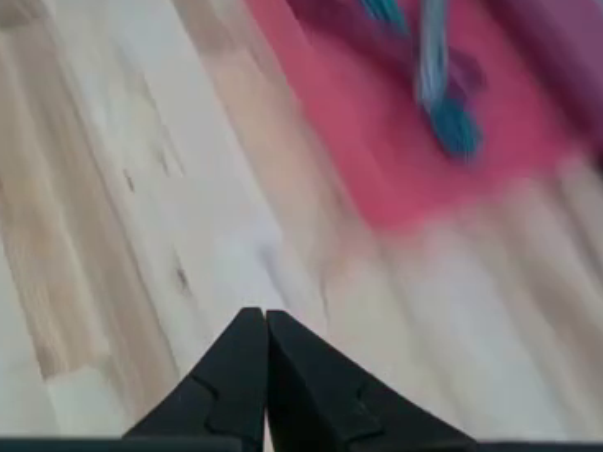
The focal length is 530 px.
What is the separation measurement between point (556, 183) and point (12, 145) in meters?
0.38

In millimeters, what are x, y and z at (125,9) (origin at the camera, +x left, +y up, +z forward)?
(135, 167, 397)

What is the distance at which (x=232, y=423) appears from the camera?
2.39 inches

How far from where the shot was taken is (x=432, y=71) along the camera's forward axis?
36.5cm

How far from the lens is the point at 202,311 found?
33.1 centimetres

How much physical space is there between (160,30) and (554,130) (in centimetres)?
29.2

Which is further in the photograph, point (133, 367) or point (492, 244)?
point (492, 244)

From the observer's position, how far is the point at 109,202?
34.5 centimetres

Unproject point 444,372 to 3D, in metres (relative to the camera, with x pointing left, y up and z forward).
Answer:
(-0.086, -0.090, 0.344)

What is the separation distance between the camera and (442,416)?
335 mm

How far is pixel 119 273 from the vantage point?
1.083 ft

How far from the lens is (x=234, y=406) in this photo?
0.211ft

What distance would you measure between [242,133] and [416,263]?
0.15 m

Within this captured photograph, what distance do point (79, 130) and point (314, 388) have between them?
0.34m

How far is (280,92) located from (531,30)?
18.5 centimetres

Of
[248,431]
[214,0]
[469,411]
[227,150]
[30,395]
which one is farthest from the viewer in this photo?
[214,0]

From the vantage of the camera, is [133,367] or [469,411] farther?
[469,411]

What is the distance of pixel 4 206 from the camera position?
13.07 inches

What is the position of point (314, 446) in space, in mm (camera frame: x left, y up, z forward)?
(-2, -29, 71)

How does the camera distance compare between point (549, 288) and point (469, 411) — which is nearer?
point (469, 411)

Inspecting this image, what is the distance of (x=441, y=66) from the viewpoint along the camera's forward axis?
14.47 inches

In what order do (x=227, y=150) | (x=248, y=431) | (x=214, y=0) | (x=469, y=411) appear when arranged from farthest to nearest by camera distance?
1. (x=214, y=0)
2. (x=227, y=150)
3. (x=469, y=411)
4. (x=248, y=431)

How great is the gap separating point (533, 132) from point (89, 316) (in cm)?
32.8
